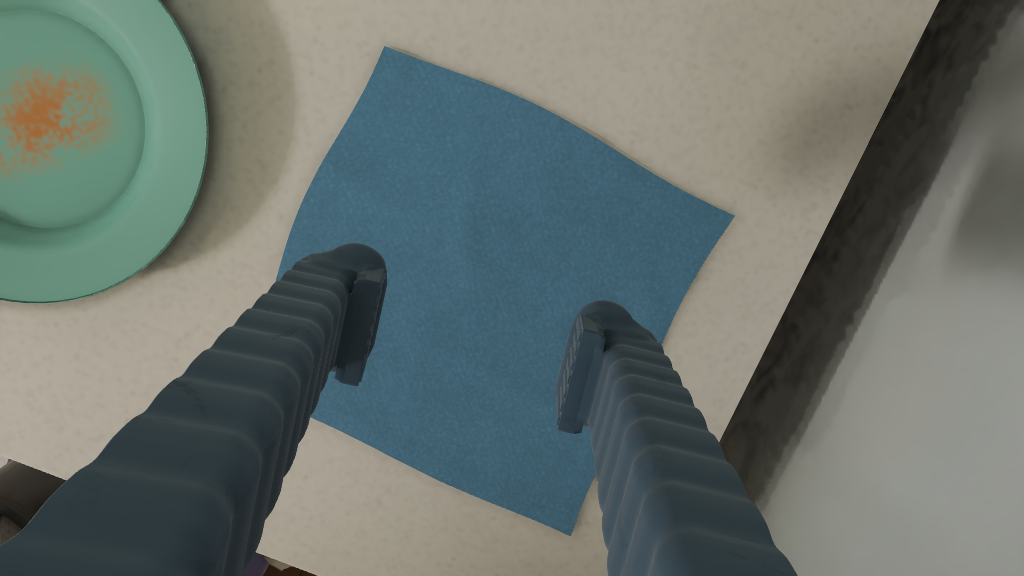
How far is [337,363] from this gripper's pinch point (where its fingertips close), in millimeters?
57

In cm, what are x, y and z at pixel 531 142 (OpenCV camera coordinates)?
(1.0, -7.4, 39.8)

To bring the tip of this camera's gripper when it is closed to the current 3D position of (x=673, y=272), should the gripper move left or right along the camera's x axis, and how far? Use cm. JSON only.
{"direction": "right", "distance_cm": 10.0}

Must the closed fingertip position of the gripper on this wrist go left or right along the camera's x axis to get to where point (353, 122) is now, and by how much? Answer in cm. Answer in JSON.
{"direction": "left", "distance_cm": 6.5}

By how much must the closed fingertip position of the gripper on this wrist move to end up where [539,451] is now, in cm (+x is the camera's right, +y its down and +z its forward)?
(3.0, 7.1, 12.5)

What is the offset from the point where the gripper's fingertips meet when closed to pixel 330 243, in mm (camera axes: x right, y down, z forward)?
(-79, -42, 104)

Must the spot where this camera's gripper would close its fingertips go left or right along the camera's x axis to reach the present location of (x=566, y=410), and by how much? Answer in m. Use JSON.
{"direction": "right", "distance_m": 0.034}

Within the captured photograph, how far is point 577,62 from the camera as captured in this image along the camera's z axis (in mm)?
393

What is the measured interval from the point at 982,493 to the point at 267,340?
0.29m

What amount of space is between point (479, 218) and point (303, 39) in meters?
0.12

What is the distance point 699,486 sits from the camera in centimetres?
15.5

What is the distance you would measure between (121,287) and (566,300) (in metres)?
0.23

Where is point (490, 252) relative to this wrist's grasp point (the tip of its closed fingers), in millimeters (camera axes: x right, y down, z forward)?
(4, -37, 106)

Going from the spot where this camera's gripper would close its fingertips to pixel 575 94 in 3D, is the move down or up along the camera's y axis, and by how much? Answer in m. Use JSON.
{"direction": "up", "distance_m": 0.117}

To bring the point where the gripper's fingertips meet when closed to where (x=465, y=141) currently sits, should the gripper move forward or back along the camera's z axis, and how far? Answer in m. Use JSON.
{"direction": "forward", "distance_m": 0.095}

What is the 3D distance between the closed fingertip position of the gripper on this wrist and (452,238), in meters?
0.11

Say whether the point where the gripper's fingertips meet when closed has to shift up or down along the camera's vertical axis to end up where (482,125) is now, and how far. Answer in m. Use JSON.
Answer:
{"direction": "up", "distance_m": 0.101}

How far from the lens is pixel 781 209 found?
40.7 centimetres

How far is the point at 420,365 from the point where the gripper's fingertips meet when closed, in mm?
123

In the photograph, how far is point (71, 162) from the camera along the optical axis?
15.44 inches
